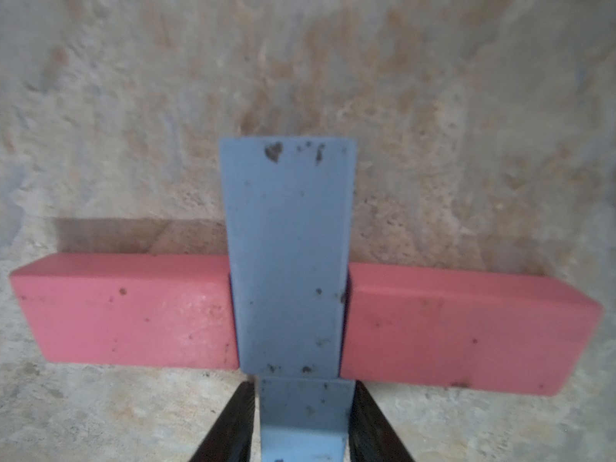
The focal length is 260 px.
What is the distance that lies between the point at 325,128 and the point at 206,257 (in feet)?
0.155

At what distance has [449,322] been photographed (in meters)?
0.067

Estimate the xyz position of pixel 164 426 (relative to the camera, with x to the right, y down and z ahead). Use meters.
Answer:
(-0.060, 0.077, 0.103)

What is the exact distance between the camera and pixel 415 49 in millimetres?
61

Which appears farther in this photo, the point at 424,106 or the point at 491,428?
the point at 491,428

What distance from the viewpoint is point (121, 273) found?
0.067 m

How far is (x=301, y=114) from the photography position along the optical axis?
0.066 m

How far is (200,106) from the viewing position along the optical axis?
6.5 cm

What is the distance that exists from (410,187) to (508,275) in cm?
3.7

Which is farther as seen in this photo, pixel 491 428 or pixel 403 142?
pixel 491 428

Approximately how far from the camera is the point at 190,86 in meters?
0.064

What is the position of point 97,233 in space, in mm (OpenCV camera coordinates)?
(-64, 1, 77)

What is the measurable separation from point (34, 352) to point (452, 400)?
0.158 meters

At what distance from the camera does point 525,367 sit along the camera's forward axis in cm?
7.0

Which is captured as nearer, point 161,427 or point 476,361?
point 476,361

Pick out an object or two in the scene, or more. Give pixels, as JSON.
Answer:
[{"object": "blue block", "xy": [288, 255]}]

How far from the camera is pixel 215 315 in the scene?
6.8cm

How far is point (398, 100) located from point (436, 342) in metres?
0.058
